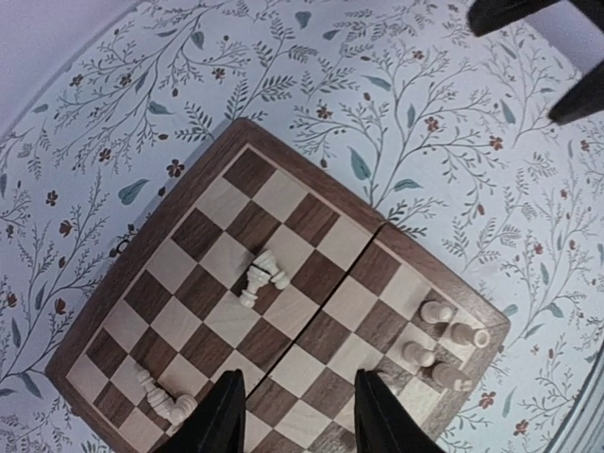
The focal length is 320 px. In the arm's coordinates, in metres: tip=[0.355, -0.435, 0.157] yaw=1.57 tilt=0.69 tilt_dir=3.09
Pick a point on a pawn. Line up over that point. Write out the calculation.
Pawn: pixel (432, 311)
Where the gripper would land: (294, 340)
Gap right in the image ≈ 0.097 m
Gap up in the image ≈ 0.016 m
Image right, in the arm's axes = (cos(yaw), sin(yaw)) = (cos(1.57), sin(1.57)) = (0.001, 1.000)
Image up, in the arm's axes = (-sin(yaw), cos(yaw)) = (-1.000, 0.001)
Move = gap right * image right + gap up * image up = 0.097 * (0.001, 1.000) + 0.016 * (-1.000, 0.001) = (-0.016, 0.097) m
Goal = tip + move = (0.355, -0.435) + (-0.016, 0.097) = (0.339, -0.338) m
Distance to move = sqrt((-0.016)^2 + 0.097^2) = 0.098 m
Lined up already (within 0.02 m)? 0.098 >= 0.02, so no
